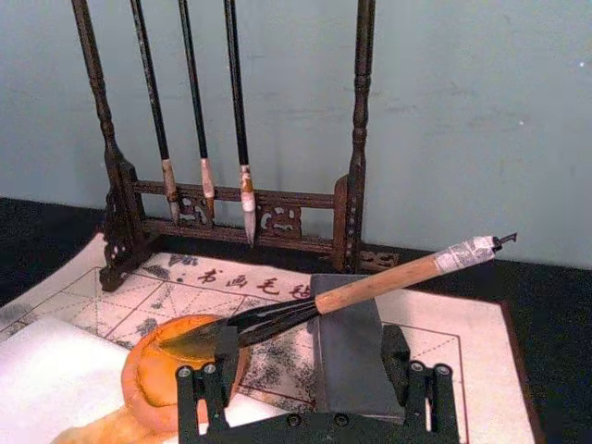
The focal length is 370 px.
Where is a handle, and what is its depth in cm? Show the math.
Location: (475, 250)
Edge pixels: (316, 302), (495, 244)
Apparent size = √((495 − 316)² + (302 − 244)²) = 188 px
Actual size ≈ 11.1 cm
Distance = focal length × actual size / apparent size = 370 × 11.1 / 188 = 21.8 cm
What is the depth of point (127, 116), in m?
0.504
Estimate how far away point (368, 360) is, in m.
0.214
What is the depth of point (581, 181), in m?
0.364
